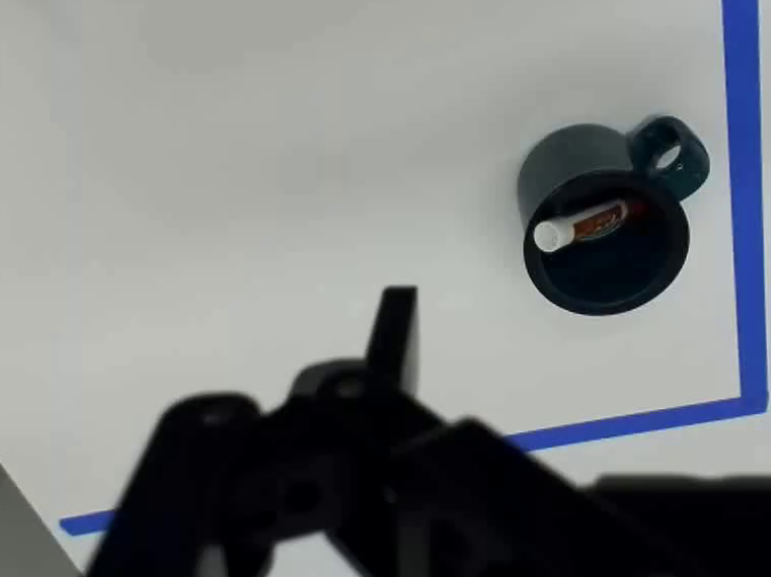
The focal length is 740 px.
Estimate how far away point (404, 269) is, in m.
0.57
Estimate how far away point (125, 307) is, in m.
0.57
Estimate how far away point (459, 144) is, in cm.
52.8
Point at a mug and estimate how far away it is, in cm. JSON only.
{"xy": [604, 180], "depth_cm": 44.0}
